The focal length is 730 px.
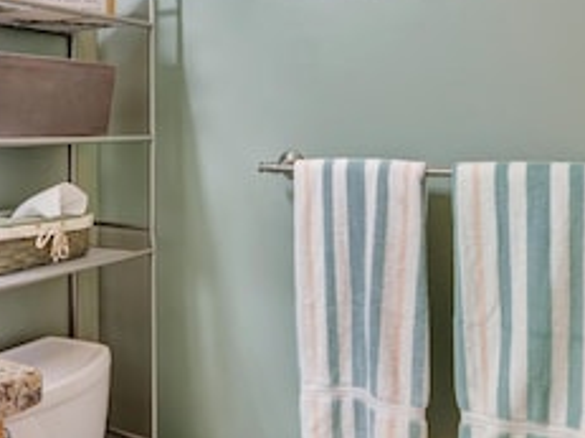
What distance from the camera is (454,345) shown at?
1.49m

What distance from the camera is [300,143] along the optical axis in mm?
1608

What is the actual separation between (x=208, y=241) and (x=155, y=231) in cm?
14

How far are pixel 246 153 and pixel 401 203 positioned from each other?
0.38 meters

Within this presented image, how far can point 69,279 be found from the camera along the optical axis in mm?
1757

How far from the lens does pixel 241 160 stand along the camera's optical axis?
5.47 ft

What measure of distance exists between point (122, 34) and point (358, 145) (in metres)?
0.65

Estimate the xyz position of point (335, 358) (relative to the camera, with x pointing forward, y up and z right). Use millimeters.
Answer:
(1543, -268, 66)

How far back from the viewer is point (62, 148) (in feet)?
5.55

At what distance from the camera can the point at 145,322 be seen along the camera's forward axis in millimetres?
1808

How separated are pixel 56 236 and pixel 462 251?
0.76 metres

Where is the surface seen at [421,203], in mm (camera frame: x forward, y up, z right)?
(1453, 35, 221)

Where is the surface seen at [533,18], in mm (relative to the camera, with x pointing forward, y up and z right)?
(1420, 367, 414)

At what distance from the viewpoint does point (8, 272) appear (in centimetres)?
132

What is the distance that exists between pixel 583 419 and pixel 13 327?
1.12 m

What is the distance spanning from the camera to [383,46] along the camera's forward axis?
1522 millimetres

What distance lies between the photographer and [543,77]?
1.43 metres

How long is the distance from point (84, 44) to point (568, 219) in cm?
112
